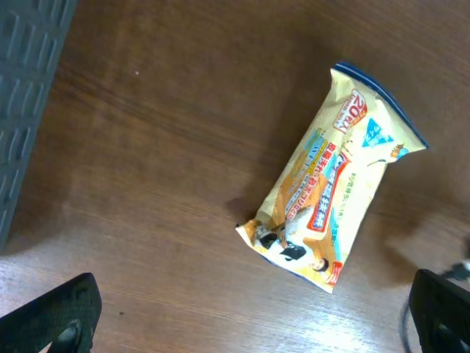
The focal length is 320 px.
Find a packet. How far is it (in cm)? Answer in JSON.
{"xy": [361, 133], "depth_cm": 30.8}
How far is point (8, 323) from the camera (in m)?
0.064
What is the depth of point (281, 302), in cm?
36.7
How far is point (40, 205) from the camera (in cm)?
30.7
